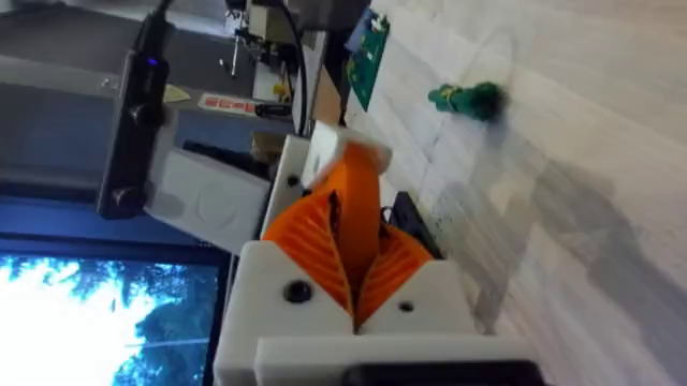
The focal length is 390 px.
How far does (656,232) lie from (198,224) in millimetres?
277

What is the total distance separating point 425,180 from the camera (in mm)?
467

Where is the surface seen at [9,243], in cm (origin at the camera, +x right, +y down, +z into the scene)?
(-222.3, 37.3, 257.1)

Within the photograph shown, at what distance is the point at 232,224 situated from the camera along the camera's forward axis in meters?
0.28

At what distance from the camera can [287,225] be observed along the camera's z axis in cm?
17.3

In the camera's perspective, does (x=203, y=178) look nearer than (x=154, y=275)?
Yes

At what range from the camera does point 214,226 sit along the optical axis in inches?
10.94

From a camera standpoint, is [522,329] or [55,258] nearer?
[522,329]

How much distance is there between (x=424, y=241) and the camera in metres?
0.43

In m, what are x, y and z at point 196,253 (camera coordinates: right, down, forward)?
(-1.098, 0.482, 2.850)

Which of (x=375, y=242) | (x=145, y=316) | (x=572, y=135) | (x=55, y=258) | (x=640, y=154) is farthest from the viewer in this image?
(x=145, y=316)

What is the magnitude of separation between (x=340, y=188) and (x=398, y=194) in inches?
13.62

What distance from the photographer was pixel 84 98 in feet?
9.61

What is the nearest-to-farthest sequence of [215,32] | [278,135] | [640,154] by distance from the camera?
[640,154] < [278,135] < [215,32]

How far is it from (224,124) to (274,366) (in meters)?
3.20

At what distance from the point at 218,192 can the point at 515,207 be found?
0.737 ft

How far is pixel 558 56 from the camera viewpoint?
0.28 meters

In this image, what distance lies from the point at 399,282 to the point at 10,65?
12.232 feet

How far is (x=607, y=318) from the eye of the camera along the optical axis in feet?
0.73

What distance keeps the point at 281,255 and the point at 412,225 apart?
0.33 m

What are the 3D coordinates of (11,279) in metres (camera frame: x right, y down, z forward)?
(-2.389, 0.654, 2.781)

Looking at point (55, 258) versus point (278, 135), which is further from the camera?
point (55, 258)

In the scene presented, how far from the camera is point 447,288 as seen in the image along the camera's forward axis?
0.499 ft
